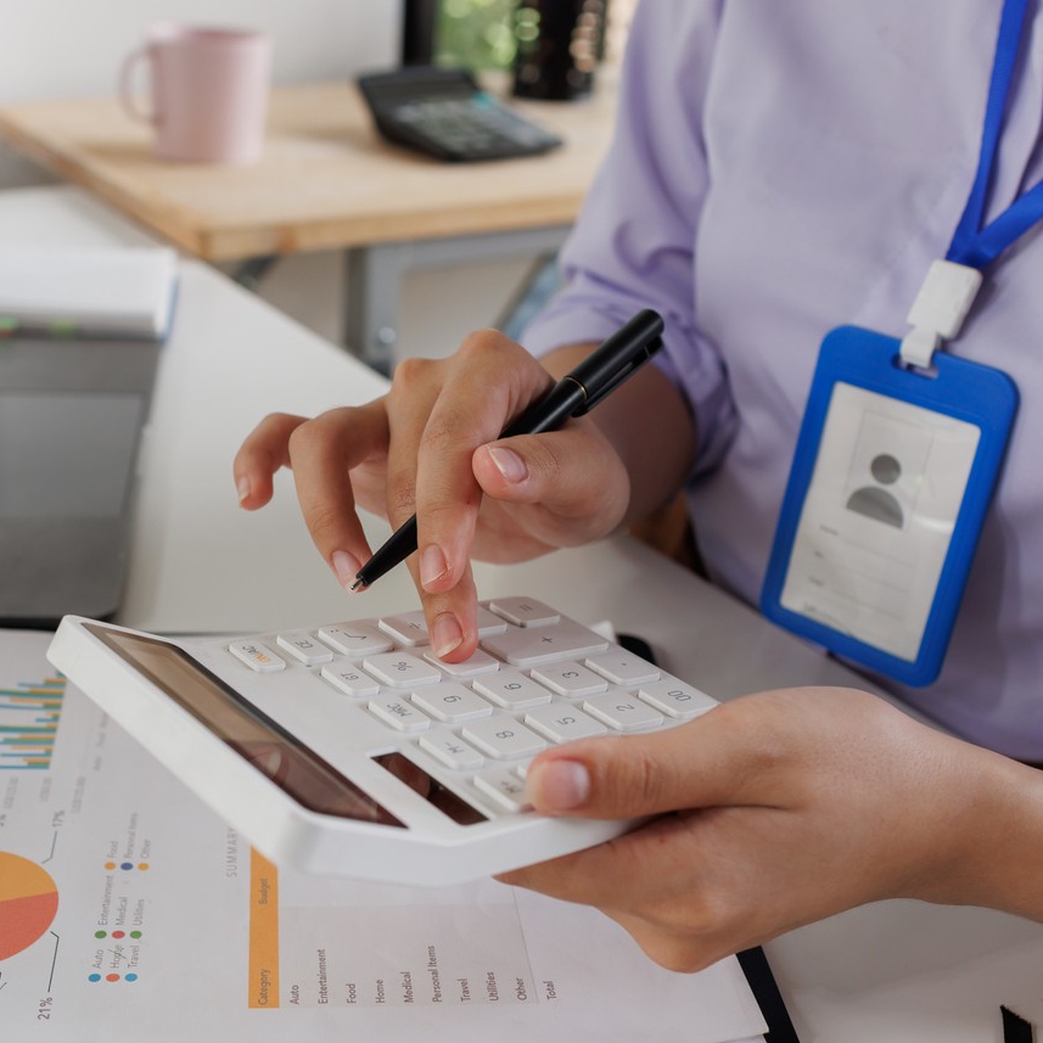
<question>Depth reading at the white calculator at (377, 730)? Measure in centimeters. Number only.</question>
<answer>43.4</answer>
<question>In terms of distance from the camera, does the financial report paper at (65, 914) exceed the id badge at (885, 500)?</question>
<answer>no</answer>
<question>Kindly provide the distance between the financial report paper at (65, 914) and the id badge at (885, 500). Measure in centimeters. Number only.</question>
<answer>28.5</answer>
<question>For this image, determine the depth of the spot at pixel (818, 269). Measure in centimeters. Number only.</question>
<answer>63.2</answer>
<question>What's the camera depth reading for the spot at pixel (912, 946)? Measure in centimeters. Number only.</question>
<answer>48.3</answer>
